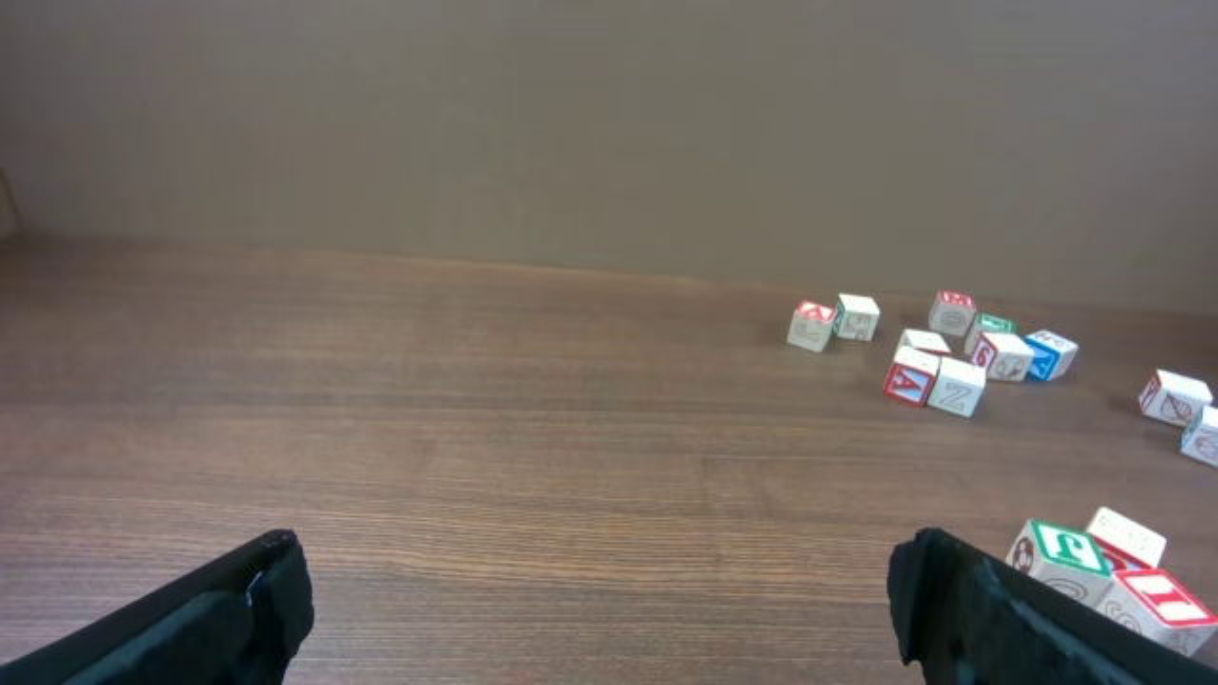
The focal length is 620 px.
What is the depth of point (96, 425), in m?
0.354
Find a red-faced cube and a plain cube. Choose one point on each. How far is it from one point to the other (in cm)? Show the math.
Red-faced cube: at (916, 364), depth ≈ 44.9 cm
Plain cube: at (958, 391), depth ≈ 44.1 cm
Difference in the image plane ≈ 3.2 cm
Depth difference = 44.9 - 44.1 = 0.8 cm
Distance = √(difference in the image plane² + depth difference²) = √(3.2² + 0.8²) = 3.3 cm
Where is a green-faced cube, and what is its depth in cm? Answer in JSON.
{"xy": [1055, 554], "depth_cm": 29.6}
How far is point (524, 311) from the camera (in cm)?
52.4
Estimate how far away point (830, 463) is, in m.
0.385
